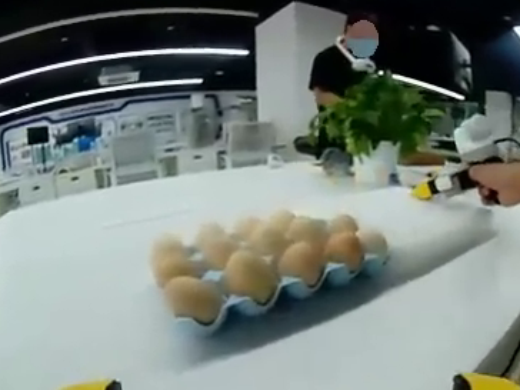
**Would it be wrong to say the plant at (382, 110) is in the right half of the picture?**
no

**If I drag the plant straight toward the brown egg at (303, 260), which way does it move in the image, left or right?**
left

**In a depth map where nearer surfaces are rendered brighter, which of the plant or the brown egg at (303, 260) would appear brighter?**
the brown egg

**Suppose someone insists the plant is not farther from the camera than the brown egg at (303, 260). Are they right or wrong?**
wrong

